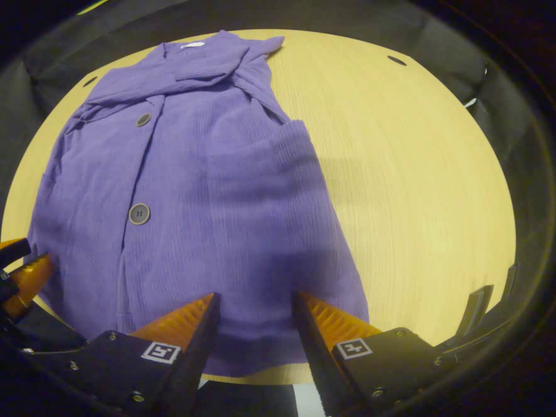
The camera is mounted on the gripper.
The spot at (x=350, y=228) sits 5.9 inches from the camera.
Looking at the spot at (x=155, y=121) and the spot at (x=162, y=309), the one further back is the spot at (x=155, y=121).
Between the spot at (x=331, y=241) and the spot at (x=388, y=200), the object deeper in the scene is the spot at (x=388, y=200).
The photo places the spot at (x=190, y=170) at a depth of 6.0 inches.
